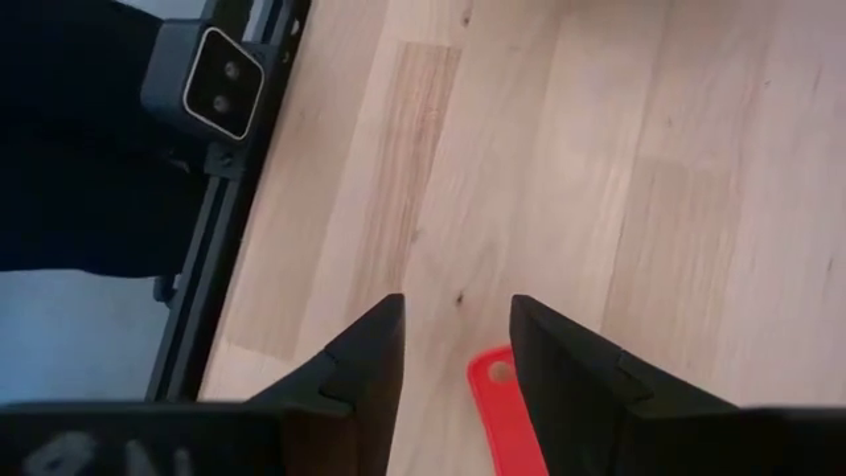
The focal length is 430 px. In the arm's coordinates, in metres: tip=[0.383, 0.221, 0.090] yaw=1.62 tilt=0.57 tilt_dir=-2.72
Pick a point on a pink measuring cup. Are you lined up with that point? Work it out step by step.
Pink measuring cup: at (509, 406)
Spot straight below the gripper: (488, 306)
Gap right in the picture: about 0.008 m
Gap up in the picture: about -0.042 m
Picture right, in the arm's axes = (cos(yaw), sin(yaw)) = (cos(1.62), sin(1.62)) = (-0.049, 0.999)
Picture up, in the arm's axes = (-sin(yaw), cos(yaw)) = (-0.999, -0.049)
Move = gap right * picture right + gap up * picture up = 0.008 * (-0.049, 0.999) + (-0.042) * (-0.999, -0.049) = (0.042, 0.010) m
New position = tip + move = (0.383, 0.221) + (0.042, 0.010) = (0.425, 0.231) m
Distance to move = sqrt(0.042^2 + 0.010^2) = 0.043 m
Lined up (within 0.02 m)? 0.043 >= 0.02, so no
